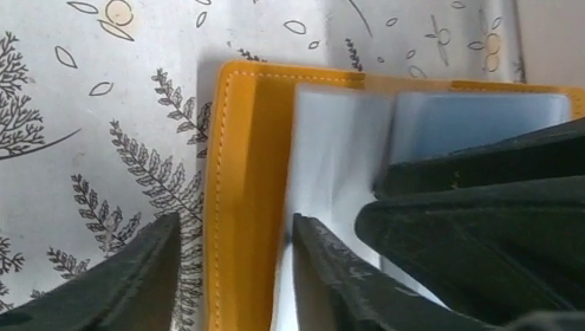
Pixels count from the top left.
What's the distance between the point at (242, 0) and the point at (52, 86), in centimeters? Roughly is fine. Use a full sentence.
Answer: A straight line from the point at (242, 0) to the point at (52, 86) would be 6 cm long.
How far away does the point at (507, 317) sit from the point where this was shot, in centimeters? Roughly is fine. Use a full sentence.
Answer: The point at (507, 317) has a depth from the camera of 15 cm.
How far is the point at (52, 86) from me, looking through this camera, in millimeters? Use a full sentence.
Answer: The z-distance from the camera to the point at (52, 86) is 127 mm.
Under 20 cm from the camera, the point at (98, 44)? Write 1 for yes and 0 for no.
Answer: 1
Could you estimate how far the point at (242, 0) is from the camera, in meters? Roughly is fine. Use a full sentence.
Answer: Looking through the camera, the point at (242, 0) is about 0.16 m away.
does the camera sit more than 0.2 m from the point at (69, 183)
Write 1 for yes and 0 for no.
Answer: 0
